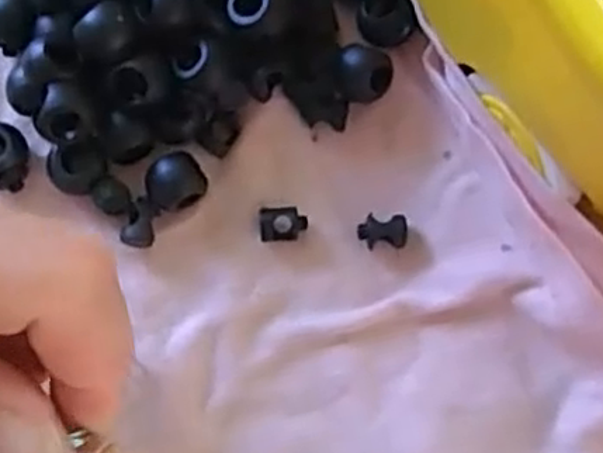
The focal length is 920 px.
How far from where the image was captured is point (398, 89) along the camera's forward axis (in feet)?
0.81

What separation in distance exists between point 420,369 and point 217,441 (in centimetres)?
5.4

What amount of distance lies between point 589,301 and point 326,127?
0.259ft

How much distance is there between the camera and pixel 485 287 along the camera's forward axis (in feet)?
0.77

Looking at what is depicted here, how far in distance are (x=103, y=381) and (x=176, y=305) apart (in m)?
0.08

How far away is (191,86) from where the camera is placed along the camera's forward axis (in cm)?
22.3

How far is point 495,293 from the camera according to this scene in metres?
0.23

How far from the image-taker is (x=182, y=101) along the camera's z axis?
225 mm

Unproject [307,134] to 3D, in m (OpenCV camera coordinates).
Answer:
(0.001, -0.025, 0.245)

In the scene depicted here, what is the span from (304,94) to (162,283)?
6.2 centimetres

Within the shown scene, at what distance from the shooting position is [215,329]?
0.771ft

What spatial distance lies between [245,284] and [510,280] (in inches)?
2.64

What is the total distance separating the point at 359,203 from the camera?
0.795 ft

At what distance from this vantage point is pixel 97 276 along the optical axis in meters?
0.15

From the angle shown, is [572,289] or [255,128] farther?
[255,128]

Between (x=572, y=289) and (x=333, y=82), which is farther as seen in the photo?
(x=333, y=82)

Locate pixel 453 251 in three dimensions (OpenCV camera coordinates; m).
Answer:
(0.039, 0.006, 0.237)

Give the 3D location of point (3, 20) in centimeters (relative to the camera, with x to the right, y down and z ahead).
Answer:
(-7.8, -5.4, 23.3)

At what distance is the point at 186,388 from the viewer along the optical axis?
0.23 m

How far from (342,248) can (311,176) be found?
0.02 m
